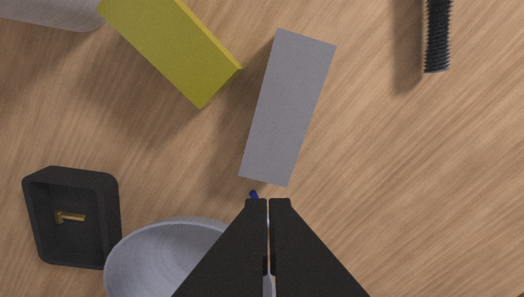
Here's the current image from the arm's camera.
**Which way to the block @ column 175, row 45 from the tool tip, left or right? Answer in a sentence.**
To line up with the block @ column 175, row 45, the gripper must shift left.

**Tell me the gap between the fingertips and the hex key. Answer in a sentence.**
The gap from the gripper tips to the hex key is around 28.7 centimetres.

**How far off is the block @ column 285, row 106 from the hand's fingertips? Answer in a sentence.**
The block @ column 285, row 106 is located 10.5 centimetres from the end effector's fingertips.

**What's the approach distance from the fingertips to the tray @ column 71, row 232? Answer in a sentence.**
The gripper's remaining advance to be level with the tray is 13.6 centimetres.

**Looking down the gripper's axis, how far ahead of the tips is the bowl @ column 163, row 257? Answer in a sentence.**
The approach depth from the fingertips to the bowl is about 13.4 centimetres.

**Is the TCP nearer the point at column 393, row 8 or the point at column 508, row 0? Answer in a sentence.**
Of the point at column 393, row 8 and the point at column 508, row 0, the manipulator's fingertips sit nearer to the point at column 393, row 8.

